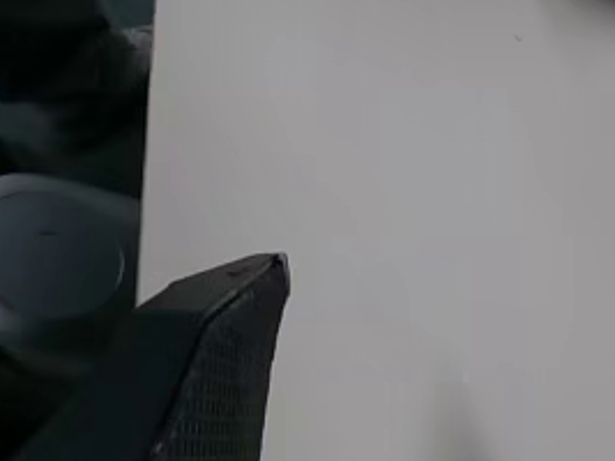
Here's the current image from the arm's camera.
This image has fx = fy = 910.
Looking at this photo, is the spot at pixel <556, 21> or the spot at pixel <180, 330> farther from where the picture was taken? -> the spot at pixel <556, 21>
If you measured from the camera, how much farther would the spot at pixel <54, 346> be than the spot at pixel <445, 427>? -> 22.7 cm
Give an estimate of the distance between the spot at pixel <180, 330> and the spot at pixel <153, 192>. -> 11.9 cm
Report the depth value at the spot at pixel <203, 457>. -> 7.5 cm
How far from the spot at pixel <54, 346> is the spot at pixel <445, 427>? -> 25.8 cm
